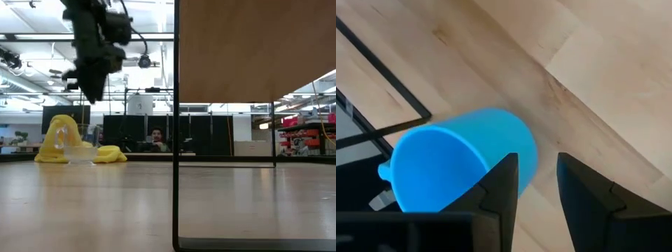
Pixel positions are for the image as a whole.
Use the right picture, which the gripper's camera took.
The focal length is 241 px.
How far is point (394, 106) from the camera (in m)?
0.275
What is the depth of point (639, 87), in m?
0.178
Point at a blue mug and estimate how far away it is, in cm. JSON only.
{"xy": [461, 164], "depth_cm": 22.6}
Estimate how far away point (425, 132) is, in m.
0.155
